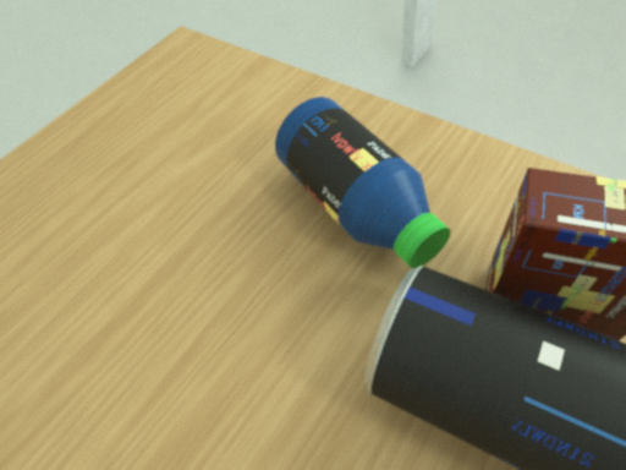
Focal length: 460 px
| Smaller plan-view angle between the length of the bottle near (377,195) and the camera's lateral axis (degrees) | 56° |
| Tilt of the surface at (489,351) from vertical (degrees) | 78° |
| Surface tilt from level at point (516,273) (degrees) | 90° |
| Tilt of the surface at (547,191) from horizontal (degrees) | 0° |
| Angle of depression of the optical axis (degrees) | 55° |
